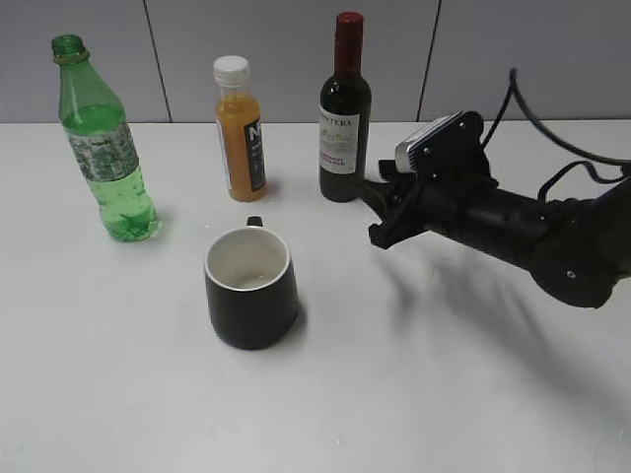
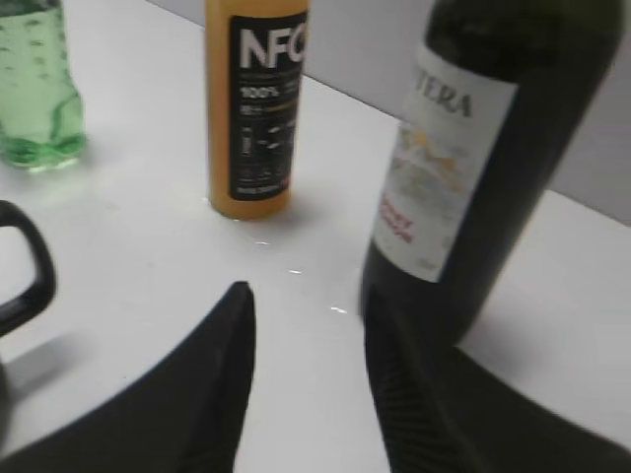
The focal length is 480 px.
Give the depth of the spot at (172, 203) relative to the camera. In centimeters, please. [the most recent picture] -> 29.4 cm
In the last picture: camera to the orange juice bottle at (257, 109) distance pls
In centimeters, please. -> 24.1 cm
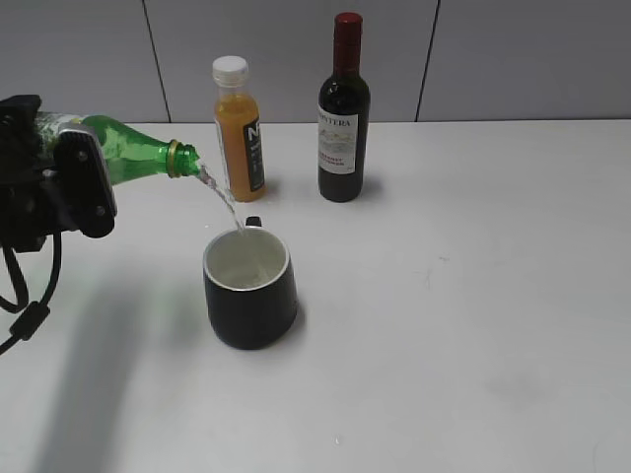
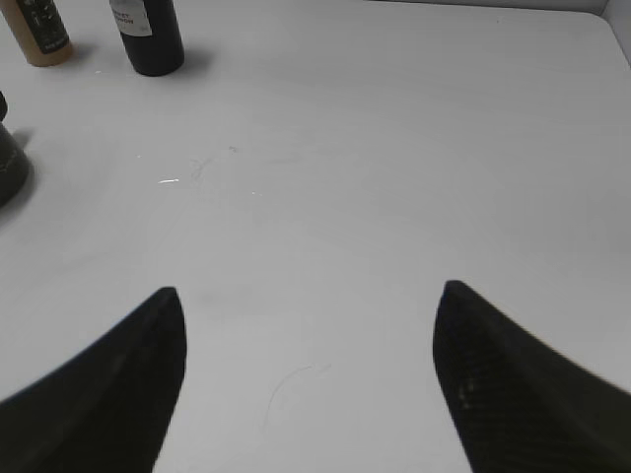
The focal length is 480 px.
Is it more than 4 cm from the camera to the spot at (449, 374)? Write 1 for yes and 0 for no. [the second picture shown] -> 1
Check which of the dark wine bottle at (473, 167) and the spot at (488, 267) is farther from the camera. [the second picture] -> the spot at (488, 267)
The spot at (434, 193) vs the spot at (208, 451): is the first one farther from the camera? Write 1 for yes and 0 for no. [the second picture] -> 1
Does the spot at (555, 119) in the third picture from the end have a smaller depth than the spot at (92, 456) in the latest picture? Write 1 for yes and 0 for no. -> 0
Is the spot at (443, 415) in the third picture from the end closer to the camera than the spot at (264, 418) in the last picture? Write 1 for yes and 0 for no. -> 1
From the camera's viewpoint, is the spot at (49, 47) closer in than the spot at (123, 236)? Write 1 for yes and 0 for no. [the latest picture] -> 0
